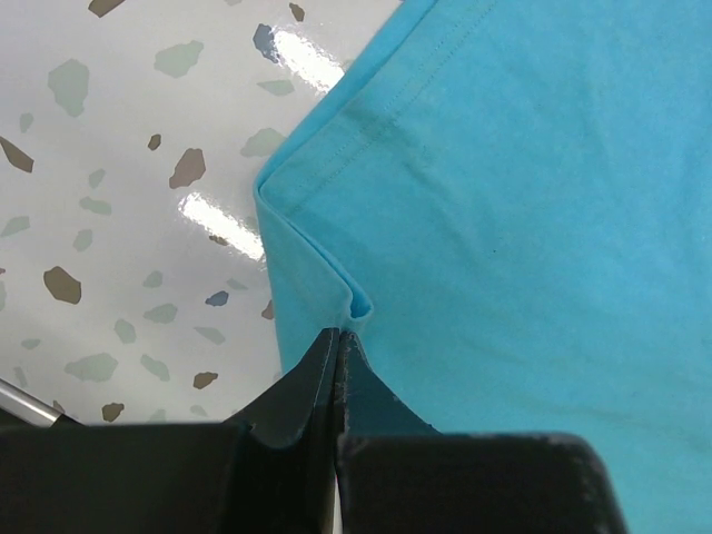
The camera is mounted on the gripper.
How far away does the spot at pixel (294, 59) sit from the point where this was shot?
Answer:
18.1 cm.
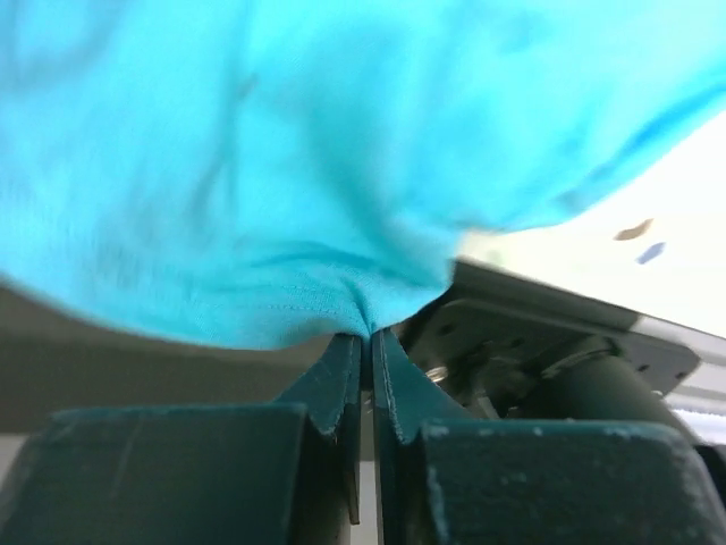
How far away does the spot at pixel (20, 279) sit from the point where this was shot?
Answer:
12.2 cm.
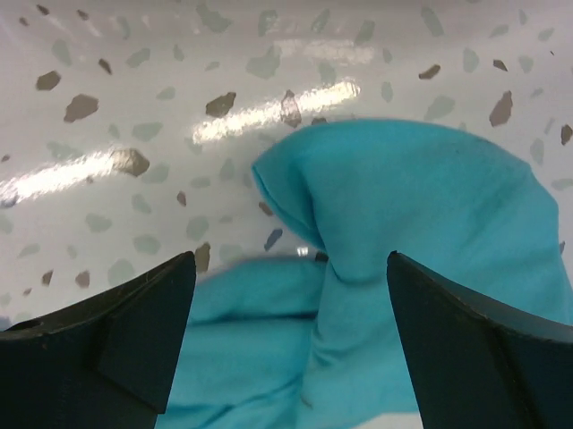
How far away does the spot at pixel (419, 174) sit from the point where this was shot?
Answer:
21.0 cm.
